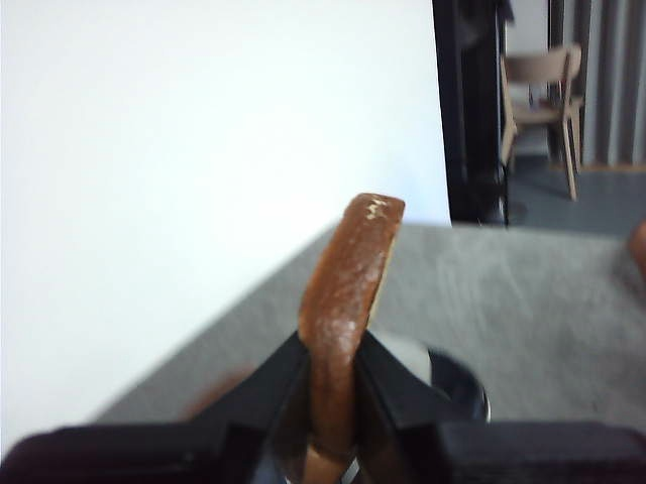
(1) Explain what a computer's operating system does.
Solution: It manages the computer's hardware and lets other programs run on it.
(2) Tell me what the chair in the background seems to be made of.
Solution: It seems to be made of light-coloured wood.
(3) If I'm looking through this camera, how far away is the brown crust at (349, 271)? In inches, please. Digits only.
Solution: 4.3
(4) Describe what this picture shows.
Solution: A dark gripper holds a long brown item that looks like a piece of bread above a grey surface, with a large white area on the left and a chair in the background.
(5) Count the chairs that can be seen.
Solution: There is one chair.
